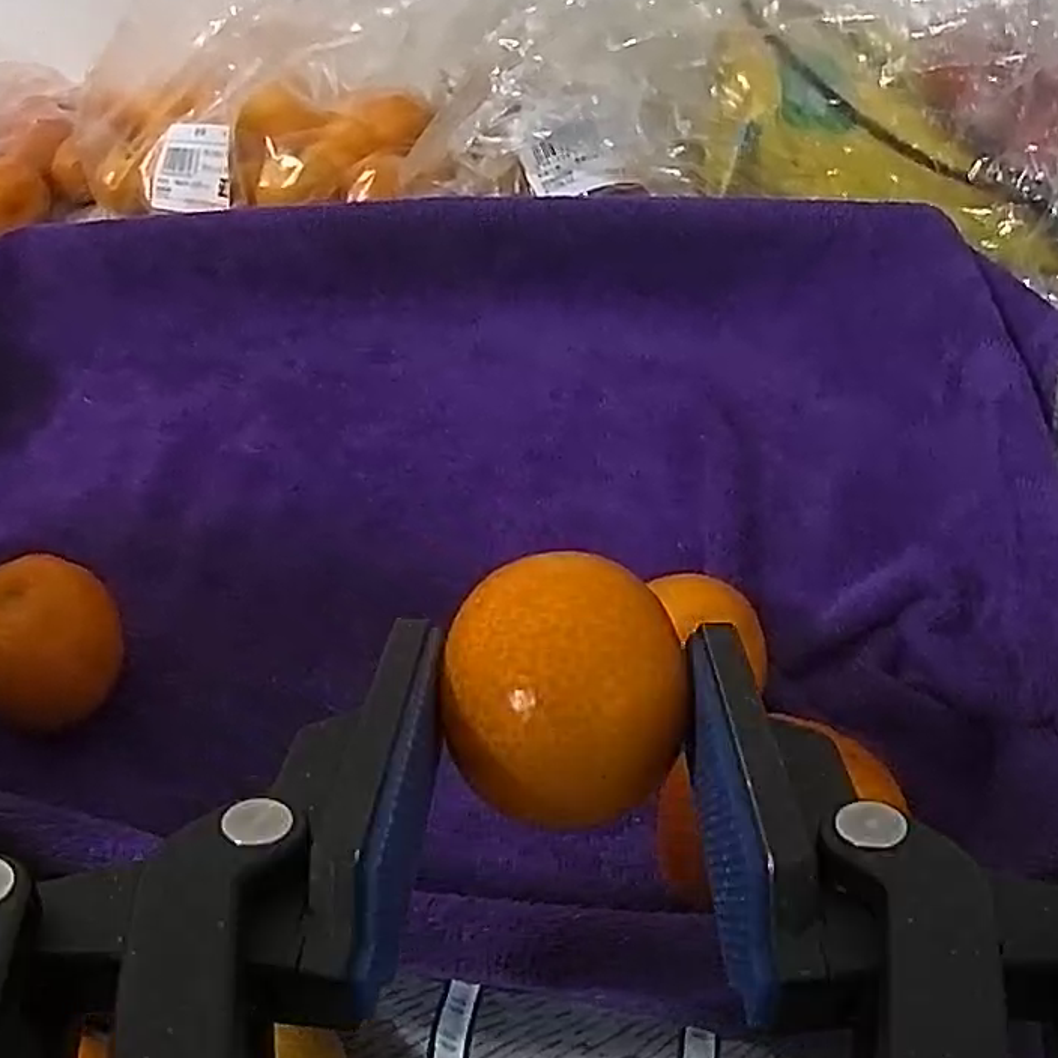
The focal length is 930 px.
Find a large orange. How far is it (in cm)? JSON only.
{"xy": [565, 677], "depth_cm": 10.2}
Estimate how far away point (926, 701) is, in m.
0.168
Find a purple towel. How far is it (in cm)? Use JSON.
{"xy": [290, 426], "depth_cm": 25.3}
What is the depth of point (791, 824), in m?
0.078
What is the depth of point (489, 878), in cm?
15.4
